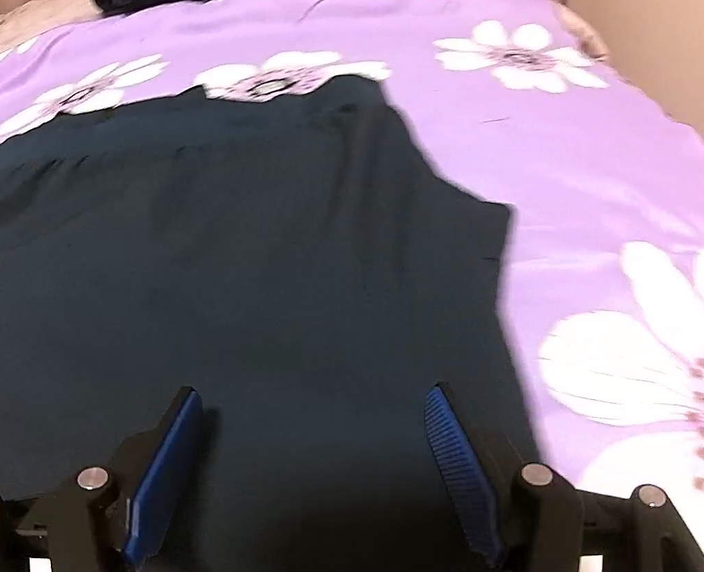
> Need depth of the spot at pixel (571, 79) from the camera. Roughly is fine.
42 centimetres
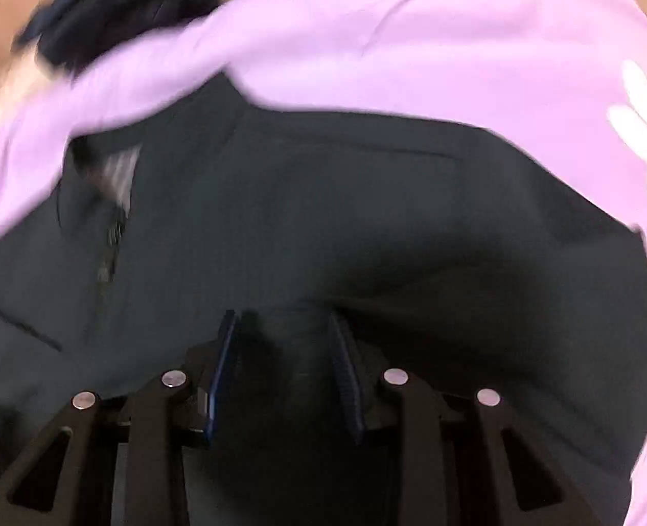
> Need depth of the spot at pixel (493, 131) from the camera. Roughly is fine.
17 centimetres
